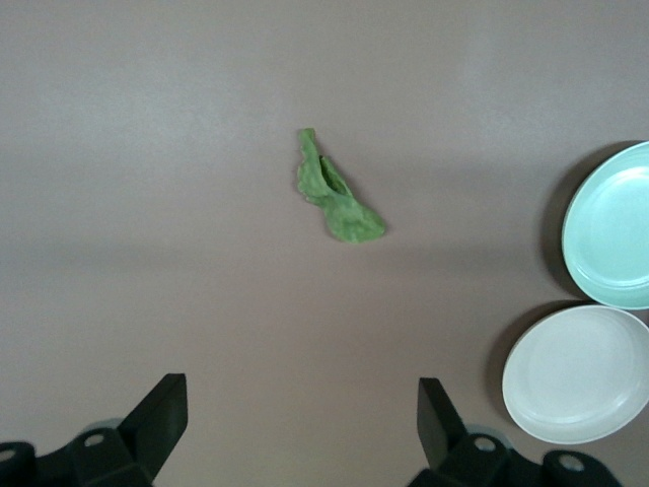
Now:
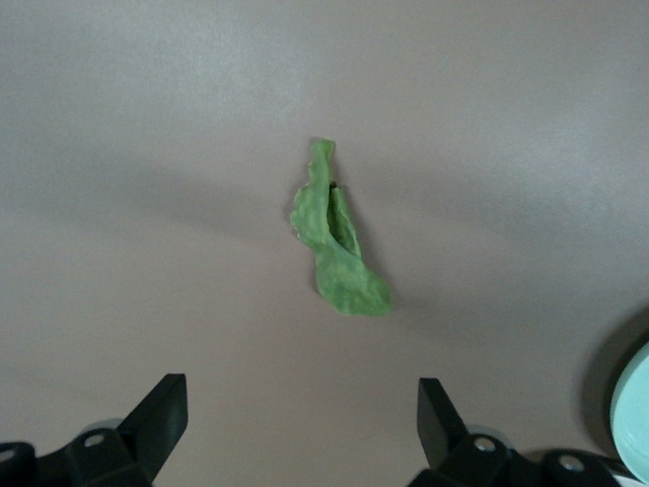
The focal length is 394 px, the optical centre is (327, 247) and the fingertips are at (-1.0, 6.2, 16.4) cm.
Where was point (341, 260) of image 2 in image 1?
[340, 202]
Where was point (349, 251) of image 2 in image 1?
[344, 194]
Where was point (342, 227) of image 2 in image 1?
[334, 182]
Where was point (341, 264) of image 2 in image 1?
[341, 205]
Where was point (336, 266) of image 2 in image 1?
[338, 209]
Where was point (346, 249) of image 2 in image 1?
[341, 194]
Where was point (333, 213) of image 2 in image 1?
[326, 174]
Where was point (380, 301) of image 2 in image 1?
[375, 225]
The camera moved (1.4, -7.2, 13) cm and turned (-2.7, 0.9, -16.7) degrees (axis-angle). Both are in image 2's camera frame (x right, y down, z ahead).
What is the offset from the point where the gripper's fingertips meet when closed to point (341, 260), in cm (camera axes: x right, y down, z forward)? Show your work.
Match in image 1: (340, 202)
Lens distortion: small
Corrected for the turn = (340, 202) rotated by (2.7, -0.9, 16.7) degrees = (349, 188)
Disparity in y = 188 - 260 = -72 px
Pixels from centre = 188 - 247 = -59 px
Depth = (focal length * move down - pixels from centre * move ahead) / disparity = (394 * (-7.2) - (-59) * 13) / (-72) = (-2836.8 - (-767)) / (-72) = -2069.8 / (-72) = 28.7 cm
Right of the camera = (x - centre x) * depth / focal length = (341 - 327) * 28.7 / 394 = 1.0 cm
Down from the camera = (y - centre y) * depth / focal length = (260 - 247) * 28.7 / 394 = 0.9 cm
From the fingertips = (right, down, depth) - fingertips = (1.0, 0.9, 28.7) - (-1.0, 6.2, 16.4) = (2.0, -5.3, 12.3) cm
Between the fingers? no
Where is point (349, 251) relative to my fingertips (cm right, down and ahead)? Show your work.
Match in image 1: (344, 194)
Lens distortion: small
Corrected for the turn = (344, 194) rotated by (2.7, -0.9, 16.7) degrees = (355, 182)
Disparity in y = 182 - 251 = -69 px
Pixels from centre = 182 - 247 = -65 px
Depth = (focal length * move down - pixels from centre * move ahead) / disparity = (394 * (-7.2) - (-65) * 13) / (-69) = (-2836.8 - (-845)) / (-69) = -1991.8 / (-69) = 28.9 cm
Right of the camera = (x - centre x) * depth / focal length = (349 - 327) * 28.9 / 394 = 1.6 cm
Down from the camera = (y - centre y) * depth / focal length = (251 - 247) * 28.9 / 394 = 0.3 cm
From the fingertips = (right, down, depth) - fingertips = (1.6, 0.3, 28.9) - (-1.0, 6.2, 16.4) = (2.6, -5.9, 12.5) cm
Between the fingers? no
